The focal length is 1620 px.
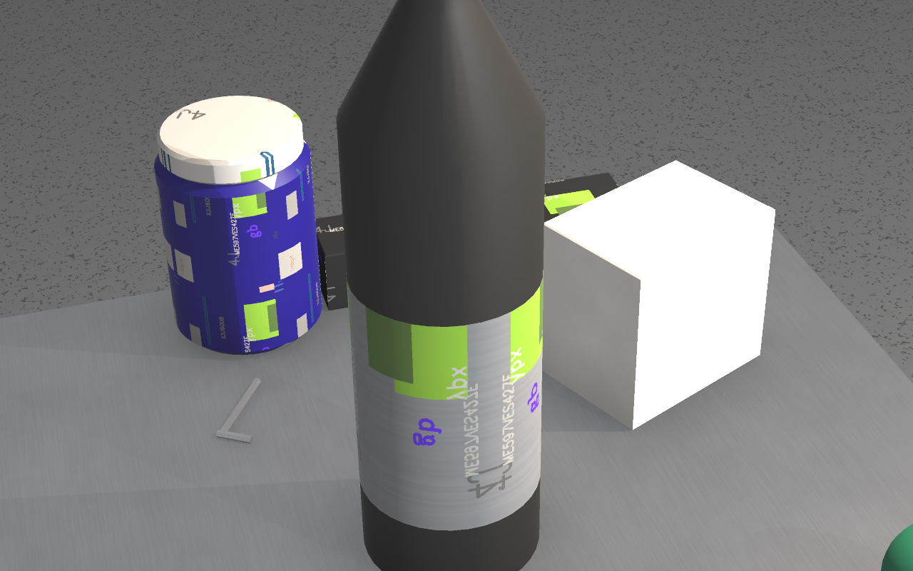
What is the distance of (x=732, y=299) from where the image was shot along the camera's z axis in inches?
34.66

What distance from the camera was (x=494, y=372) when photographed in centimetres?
70.4

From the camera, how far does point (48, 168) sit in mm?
2770

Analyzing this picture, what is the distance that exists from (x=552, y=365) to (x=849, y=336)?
17.9cm

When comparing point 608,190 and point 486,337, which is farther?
point 608,190

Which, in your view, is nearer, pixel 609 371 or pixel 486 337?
pixel 486 337

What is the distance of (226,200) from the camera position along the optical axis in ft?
2.855

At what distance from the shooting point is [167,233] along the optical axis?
90.5 centimetres

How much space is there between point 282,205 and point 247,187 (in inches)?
0.94

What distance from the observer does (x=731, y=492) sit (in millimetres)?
827

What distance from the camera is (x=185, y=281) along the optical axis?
912 mm

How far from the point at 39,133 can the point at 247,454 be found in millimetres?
2147

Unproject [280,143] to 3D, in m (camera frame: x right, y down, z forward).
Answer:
(-0.096, -0.077, 0.878)

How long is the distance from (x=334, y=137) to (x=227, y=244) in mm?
1978

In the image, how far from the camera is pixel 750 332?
90.7 centimetres

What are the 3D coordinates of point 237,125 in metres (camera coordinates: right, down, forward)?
(-0.122, -0.089, 0.896)

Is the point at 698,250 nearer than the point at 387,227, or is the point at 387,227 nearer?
the point at 387,227
